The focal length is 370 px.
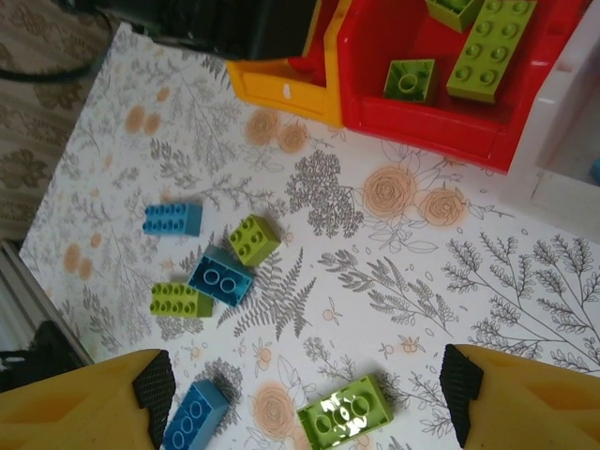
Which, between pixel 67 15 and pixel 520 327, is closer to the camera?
pixel 520 327

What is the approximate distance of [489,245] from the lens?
234 mm

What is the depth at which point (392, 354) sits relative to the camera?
25.1 cm

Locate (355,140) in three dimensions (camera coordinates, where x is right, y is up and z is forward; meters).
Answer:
(0.043, 0.069, 0.298)

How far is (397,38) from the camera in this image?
265 mm

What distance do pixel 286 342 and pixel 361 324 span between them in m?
0.067

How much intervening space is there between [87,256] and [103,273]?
0.046m

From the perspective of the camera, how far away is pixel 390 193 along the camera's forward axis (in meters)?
0.274

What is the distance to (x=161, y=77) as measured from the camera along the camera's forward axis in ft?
1.500

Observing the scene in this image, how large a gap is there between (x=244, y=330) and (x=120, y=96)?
382mm

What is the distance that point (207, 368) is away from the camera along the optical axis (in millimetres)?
332

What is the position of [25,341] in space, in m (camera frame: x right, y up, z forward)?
(-0.384, -0.162, 0.502)

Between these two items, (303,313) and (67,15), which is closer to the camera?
(303,313)

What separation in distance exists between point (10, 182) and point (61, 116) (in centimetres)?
13.1

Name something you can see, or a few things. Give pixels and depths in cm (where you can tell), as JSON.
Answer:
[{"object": "white bin", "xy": [562, 122]}, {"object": "lime green brick", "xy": [345, 412], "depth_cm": 25.2}, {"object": "blue brick", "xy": [194, 415], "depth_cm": 30.2}, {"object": "red bin", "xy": [422, 122], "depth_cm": 22.9}]

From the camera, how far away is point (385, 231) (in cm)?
27.1

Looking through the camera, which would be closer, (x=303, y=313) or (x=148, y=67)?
(x=303, y=313)

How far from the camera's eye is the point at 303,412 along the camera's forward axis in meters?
0.264
